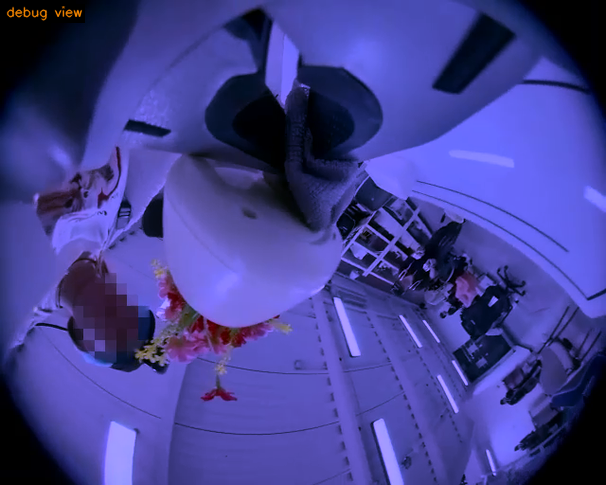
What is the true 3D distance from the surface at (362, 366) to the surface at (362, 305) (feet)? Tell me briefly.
I get 6.2 feet.
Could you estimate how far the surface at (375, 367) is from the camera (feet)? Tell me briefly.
The surface at (375, 367) sits about 7.4 feet away.
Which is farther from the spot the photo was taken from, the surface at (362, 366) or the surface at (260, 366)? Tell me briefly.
The surface at (362, 366) is the more distant one.
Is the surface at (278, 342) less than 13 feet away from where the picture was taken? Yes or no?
Yes
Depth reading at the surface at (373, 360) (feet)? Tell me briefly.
Somewhere near 7.8 feet.
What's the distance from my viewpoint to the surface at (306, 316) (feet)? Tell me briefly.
About 8.5 feet from the camera.
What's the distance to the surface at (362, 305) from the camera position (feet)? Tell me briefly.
I'd estimate 12.7 feet.
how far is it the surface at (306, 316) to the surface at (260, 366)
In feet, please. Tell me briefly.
About 4.3 feet.
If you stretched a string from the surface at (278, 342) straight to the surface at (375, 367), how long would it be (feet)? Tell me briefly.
It comes to 7.2 feet.
